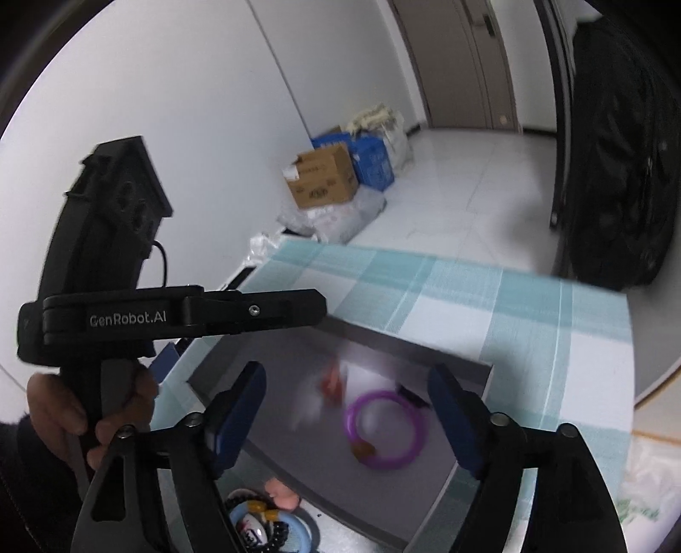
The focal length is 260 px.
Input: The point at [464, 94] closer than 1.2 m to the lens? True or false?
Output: False.
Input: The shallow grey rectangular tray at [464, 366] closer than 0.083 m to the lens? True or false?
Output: False.
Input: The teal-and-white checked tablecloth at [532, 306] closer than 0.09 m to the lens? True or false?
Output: False.
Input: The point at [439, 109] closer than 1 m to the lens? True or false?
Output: False.
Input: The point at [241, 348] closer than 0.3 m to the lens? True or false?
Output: True.
